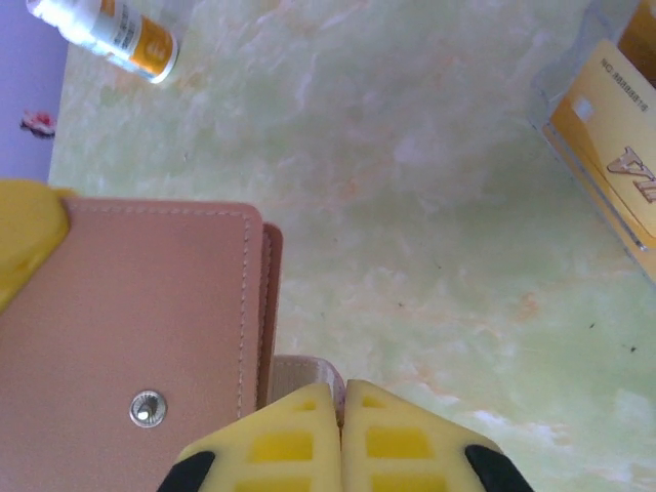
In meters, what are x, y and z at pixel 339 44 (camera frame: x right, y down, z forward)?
(0.006, -0.138, 0.271)

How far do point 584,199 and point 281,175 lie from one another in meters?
0.19

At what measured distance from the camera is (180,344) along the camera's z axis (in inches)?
3.90

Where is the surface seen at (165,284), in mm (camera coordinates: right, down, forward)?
(-41, 9, 99)

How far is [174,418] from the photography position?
99 millimetres

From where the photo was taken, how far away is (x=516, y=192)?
200 mm

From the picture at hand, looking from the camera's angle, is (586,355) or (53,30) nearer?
(586,355)

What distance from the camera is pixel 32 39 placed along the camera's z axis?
0.54 meters

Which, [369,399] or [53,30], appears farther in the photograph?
[53,30]

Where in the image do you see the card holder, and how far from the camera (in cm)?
(144,308), 9.9 cm

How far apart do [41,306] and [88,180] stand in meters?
0.40

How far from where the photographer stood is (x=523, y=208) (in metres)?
0.20

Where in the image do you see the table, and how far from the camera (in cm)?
[441,267], 21.6 cm

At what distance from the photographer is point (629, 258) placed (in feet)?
0.56

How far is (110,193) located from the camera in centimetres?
41.1

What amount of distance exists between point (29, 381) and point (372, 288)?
17.1cm

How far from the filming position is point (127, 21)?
12.97 inches

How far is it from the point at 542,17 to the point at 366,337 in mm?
195

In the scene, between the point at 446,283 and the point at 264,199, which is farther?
the point at 264,199
